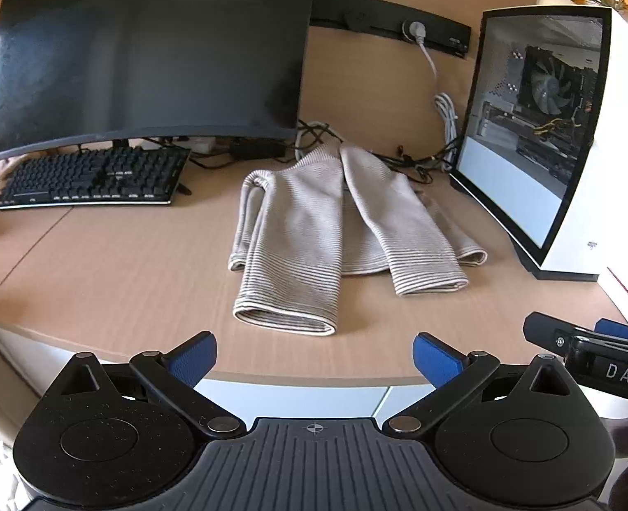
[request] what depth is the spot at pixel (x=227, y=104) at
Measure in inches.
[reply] Estimated at 16.2 in.
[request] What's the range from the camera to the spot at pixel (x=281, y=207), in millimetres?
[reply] The spot at pixel (x=281, y=207) sits about 414 mm away.
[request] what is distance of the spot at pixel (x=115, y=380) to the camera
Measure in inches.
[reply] Depth: 3.0 in.
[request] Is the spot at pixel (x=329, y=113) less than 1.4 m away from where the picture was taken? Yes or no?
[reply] Yes.
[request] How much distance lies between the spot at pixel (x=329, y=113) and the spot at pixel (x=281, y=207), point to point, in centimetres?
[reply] I get 32.5 cm.
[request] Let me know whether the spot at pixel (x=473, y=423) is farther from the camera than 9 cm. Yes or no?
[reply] No.
